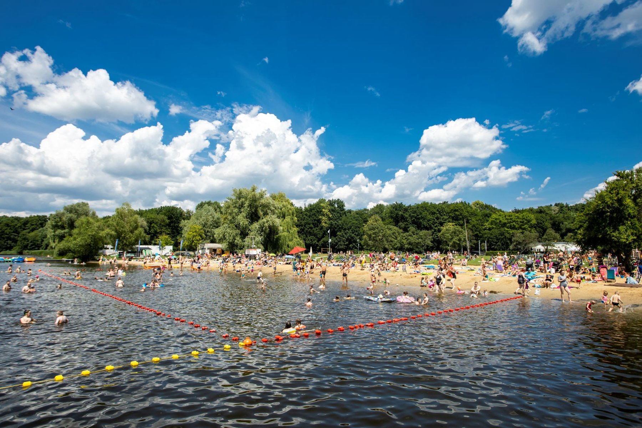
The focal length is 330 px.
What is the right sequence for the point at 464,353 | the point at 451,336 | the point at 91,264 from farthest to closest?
the point at 91,264 > the point at 451,336 > the point at 464,353

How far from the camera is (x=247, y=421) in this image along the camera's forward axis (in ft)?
25.8

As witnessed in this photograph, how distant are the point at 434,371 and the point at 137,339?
42.0 ft

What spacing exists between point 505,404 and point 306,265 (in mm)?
38051

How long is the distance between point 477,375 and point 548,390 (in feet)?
6.27

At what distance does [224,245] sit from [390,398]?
57597 mm

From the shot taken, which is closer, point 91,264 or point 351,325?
point 351,325

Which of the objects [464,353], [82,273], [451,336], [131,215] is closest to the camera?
[464,353]

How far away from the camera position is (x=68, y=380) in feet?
34.6

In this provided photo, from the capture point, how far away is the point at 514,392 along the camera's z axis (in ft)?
31.2

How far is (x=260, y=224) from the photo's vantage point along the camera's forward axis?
2381 inches

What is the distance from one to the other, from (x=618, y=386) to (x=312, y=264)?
133ft

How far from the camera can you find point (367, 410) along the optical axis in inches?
331

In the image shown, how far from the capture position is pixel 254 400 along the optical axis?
29.7 feet

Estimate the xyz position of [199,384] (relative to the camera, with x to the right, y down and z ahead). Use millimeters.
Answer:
(-3755, 5251, 10203)

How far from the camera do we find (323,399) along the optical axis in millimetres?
9055

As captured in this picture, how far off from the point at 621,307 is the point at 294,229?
5503 cm

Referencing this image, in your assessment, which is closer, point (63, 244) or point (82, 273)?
point (82, 273)

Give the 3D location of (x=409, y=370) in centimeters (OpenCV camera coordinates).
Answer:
(302, 531, 1123)

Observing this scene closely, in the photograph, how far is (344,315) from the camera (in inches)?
810

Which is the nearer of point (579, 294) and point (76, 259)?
point (579, 294)

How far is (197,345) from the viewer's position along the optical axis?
46.8ft

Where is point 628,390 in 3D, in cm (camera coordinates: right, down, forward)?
(891, 511, 959)
